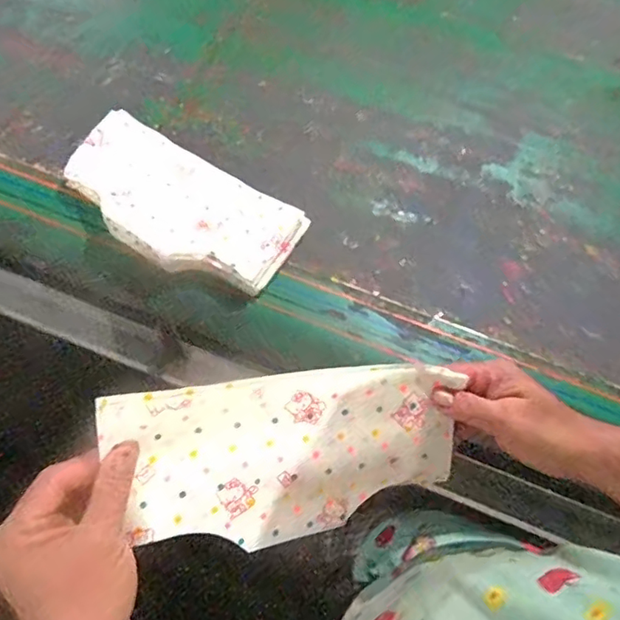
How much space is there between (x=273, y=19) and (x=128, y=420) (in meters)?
0.728

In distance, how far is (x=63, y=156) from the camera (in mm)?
723

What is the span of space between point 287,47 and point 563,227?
48.3 cm

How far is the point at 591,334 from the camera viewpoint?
0.650 metres

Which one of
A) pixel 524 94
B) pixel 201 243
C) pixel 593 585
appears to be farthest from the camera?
pixel 524 94

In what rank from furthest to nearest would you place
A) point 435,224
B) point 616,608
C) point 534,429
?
1. point 435,224
2. point 534,429
3. point 616,608

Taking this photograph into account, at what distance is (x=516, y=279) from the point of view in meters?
0.672

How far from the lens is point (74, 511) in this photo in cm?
39.1

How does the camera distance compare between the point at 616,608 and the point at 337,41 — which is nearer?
the point at 616,608

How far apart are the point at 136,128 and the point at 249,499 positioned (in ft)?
1.649

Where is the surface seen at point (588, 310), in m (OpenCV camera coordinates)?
(0.341, 0.000, 0.667)

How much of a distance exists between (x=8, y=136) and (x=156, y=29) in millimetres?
289

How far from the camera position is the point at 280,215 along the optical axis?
649 mm

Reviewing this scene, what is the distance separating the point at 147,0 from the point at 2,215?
18.31 inches

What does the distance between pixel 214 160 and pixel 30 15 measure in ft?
1.440

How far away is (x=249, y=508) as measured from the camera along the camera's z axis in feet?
1.407

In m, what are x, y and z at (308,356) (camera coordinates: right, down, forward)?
(-0.001, 0.053, 0.613)

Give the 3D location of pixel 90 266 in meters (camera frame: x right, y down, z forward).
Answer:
(-0.267, -0.053, 0.664)

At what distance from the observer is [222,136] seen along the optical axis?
746 mm

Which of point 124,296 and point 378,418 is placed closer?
point 378,418

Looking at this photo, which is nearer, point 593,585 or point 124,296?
point 593,585

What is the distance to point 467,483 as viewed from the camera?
0.566 metres

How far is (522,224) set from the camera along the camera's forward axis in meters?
0.709
